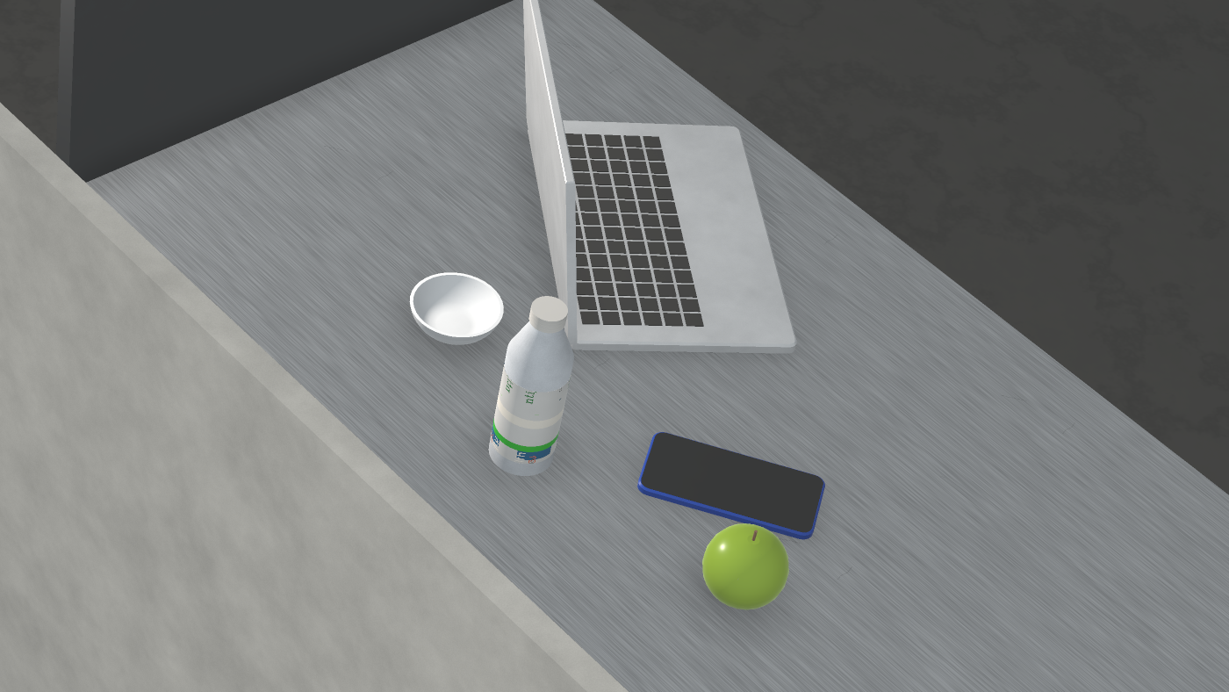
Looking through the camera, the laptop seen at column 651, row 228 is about 2.58 m away.
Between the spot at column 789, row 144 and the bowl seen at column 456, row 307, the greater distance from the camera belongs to the spot at column 789, row 144.
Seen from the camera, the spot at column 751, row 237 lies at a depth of 2.59 m.
